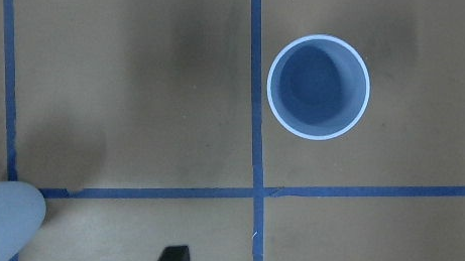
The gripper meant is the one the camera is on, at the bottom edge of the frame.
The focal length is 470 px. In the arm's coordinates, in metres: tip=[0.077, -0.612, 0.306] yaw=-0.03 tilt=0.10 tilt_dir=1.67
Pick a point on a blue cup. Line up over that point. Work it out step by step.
Blue cup: pixel (319, 79)
Where the gripper would land: (313, 146)
Error right in the image: about 0.006 m
Error up in the image: about 0.066 m
Image right, in the arm's axes = (cos(yaw), sin(yaw)) = (cos(-0.03), sin(-0.03)) = (1.000, -0.030)
Image up, in the arm's axes = (-sin(yaw), cos(yaw)) = (0.030, 1.000)
Move = error right * image right + error up * image up = 0.006 * (1.000, -0.030) + 0.066 * (0.030, 1.000) = (0.008, 0.066) m
Target = tip + move = (0.077, -0.612) + (0.008, 0.066) = (0.085, -0.546) m
Distance to move = sqrt(0.008^2 + 0.066^2) = 0.066 m
Lined up before the move (within 0.02 m)? 0.066 >= 0.02, so no
